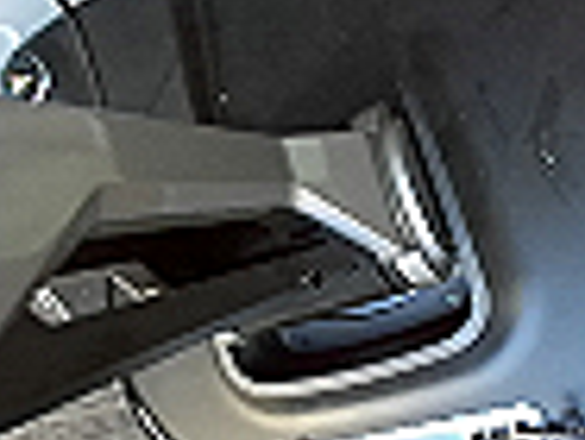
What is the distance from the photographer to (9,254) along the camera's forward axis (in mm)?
129

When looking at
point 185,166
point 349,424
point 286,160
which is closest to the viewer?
point 185,166

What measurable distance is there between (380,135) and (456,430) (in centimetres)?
22.1

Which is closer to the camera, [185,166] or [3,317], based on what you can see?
[3,317]

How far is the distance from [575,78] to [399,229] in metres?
0.17

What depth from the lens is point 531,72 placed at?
370mm

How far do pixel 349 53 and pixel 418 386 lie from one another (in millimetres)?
278

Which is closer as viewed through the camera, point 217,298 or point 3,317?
point 3,317

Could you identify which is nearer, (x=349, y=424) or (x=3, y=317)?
(x=3, y=317)

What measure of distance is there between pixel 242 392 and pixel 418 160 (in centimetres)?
24.6

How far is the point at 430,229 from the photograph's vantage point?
336 millimetres

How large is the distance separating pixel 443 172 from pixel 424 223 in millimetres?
54

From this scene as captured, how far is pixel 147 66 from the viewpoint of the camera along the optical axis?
0.54m

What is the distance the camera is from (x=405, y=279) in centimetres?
35.0

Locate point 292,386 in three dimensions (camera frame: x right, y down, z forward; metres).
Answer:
(0.001, 0.128, 0.424)

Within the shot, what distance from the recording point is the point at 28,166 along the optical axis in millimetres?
140

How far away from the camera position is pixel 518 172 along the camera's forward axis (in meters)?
0.37

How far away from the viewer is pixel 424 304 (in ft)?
1.45

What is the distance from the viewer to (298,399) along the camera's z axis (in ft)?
1.44

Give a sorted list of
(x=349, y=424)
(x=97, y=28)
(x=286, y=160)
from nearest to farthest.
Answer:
(x=286, y=160) < (x=349, y=424) < (x=97, y=28)

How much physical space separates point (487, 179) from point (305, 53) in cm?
20.6

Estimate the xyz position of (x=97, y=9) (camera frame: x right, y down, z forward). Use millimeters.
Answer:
(-191, -210, 572)

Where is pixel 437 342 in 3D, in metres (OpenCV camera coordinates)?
(0.102, 0.087, 0.378)
